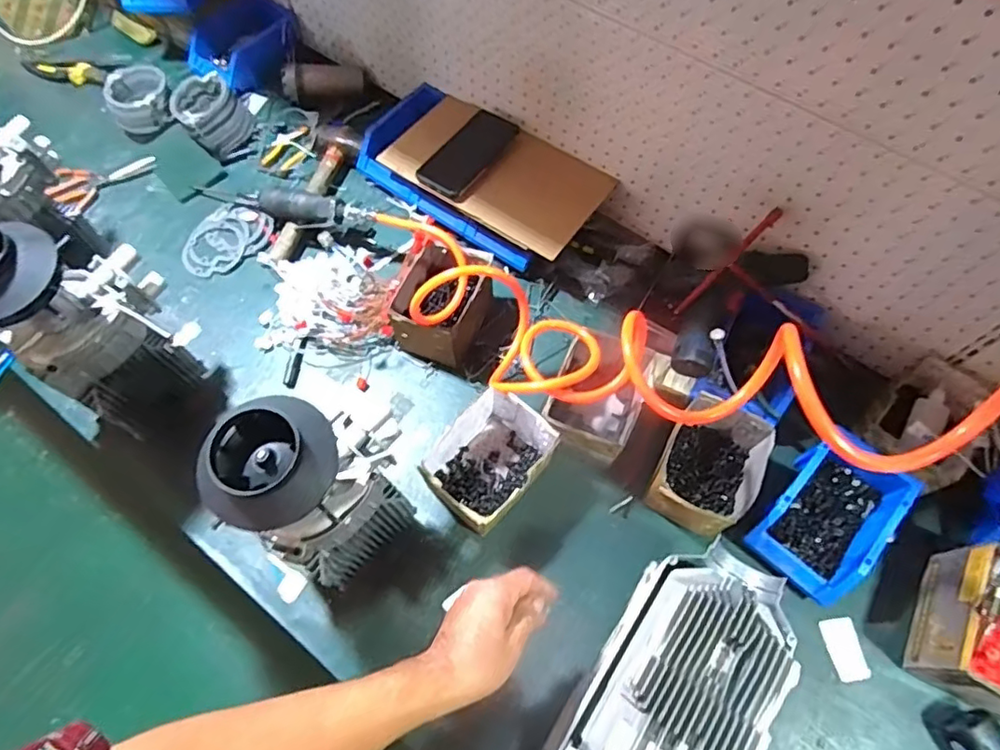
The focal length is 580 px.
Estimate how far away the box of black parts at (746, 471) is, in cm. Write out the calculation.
Opposite edges: (743, 409), (690, 532)
Actual size ≈ 16.7 cm
Size in the image = √((743 − 690)² + (532 − 409)²) = 134 px
Depth = focal length × actual size ÷ size in the image = 580 × 16.7 ÷ 134 = 72.3 cm
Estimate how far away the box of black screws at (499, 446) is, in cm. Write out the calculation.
Opposite edges: (532, 408), (448, 510)
Actual size ≈ 16.7 cm
Size in the image = √((532 − 448)² + (510 − 408)²) = 132 px
Depth = focal length × actual size ÷ size in the image = 580 × 16.7 ÷ 132 = 73.4 cm
